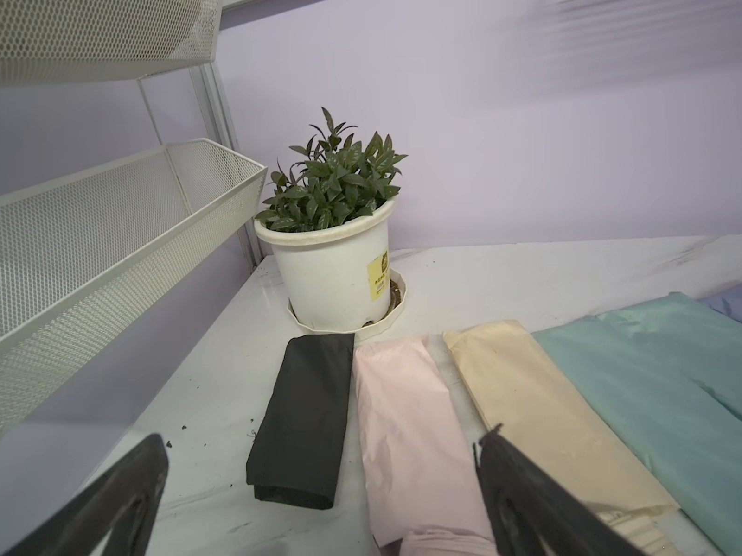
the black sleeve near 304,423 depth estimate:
27.1cm
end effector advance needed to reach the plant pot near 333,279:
23.1cm
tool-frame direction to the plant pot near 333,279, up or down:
Down
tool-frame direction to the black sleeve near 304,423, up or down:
Down
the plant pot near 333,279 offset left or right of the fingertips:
Right 0.5cm
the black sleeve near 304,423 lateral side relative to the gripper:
Left
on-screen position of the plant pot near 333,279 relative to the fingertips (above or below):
Above
